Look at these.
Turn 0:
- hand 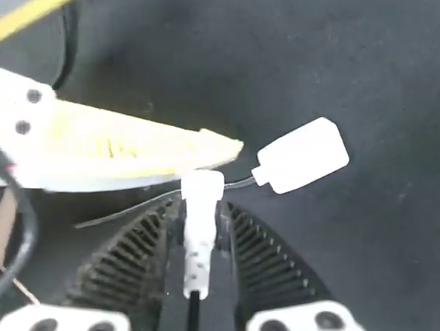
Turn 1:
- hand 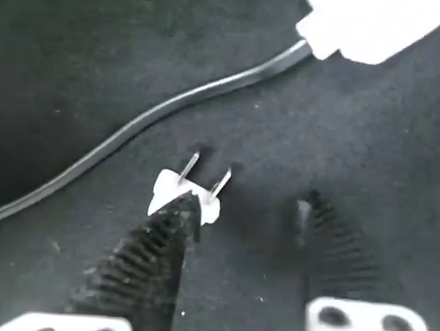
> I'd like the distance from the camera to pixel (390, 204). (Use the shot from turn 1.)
13 centimeters
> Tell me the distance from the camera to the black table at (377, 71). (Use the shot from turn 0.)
21 centimeters
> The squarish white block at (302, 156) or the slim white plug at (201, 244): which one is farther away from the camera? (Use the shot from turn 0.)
The squarish white block
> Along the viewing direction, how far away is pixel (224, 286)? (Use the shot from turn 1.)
15 centimeters
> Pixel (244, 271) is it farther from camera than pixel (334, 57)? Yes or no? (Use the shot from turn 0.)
No
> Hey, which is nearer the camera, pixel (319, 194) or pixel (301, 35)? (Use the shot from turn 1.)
Pixel (301, 35)
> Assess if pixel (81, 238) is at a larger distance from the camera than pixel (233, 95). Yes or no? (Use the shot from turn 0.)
Yes
